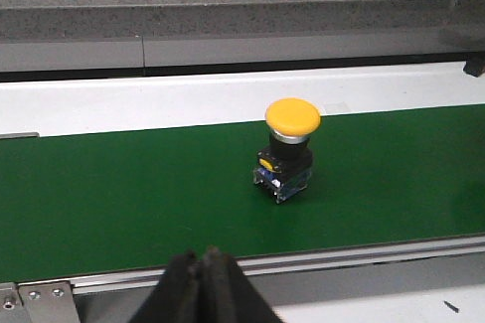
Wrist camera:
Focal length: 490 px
### Width of the yellow button at (x=291, y=116) greater than 0.016 m? (yes/no)
Yes

